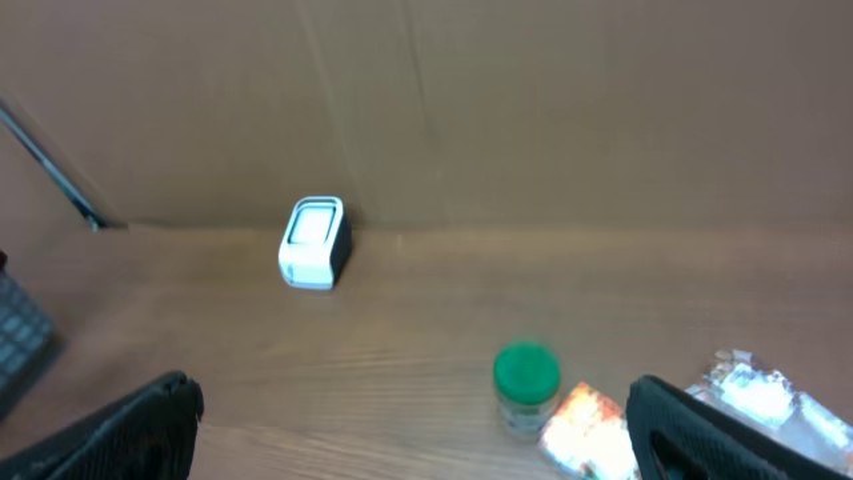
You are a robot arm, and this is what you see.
1. What's the green-lidded jar's width?
5.9 centimetres
2. The green-lidded jar — depth?
43.4 centimetres
